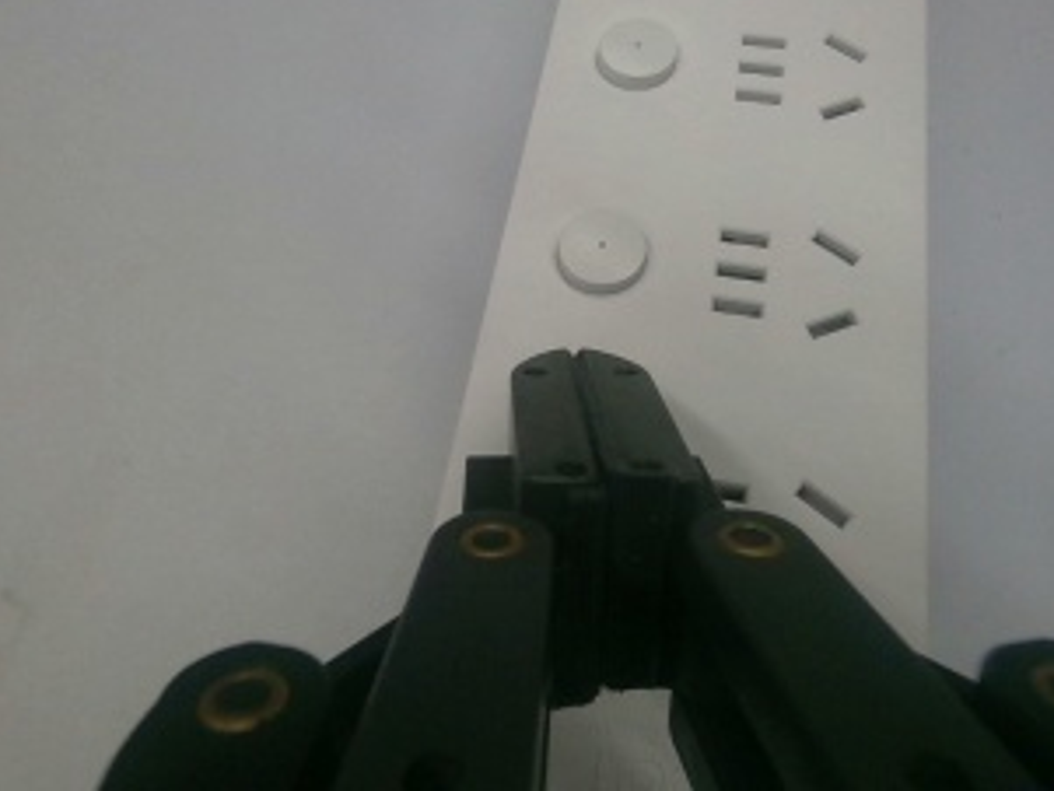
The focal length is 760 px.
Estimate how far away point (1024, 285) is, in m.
0.155
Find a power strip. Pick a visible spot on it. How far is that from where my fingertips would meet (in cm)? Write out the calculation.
Where the fingertips would meet: pixel (548, 429), depth ≈ 11.2 cm
Power strip: pixel (716, 246), depth ≈ 12.7 cm
Forward = object depth - fingertip depth = 12.7 - 11.2 = 1.5 cm
Right of the fingertips ≈ 2.9 cm
Down from the fingertips ≈ -2.9 cm
Distance = √(forward² + right² + down²) = √(1.5² + 2.9² + (-2.9)²) = 4.4 cm
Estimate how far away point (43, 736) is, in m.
0.130
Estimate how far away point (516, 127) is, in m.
0.177
